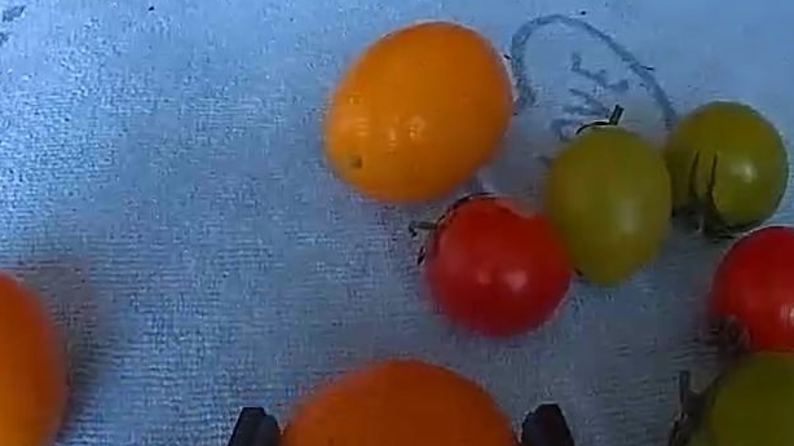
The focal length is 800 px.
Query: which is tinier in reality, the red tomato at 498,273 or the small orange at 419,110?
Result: red tomato
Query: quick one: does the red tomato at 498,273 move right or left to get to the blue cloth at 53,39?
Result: left
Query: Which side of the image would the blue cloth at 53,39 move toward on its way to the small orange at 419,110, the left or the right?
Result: right
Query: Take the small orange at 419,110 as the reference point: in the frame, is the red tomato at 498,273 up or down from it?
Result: down
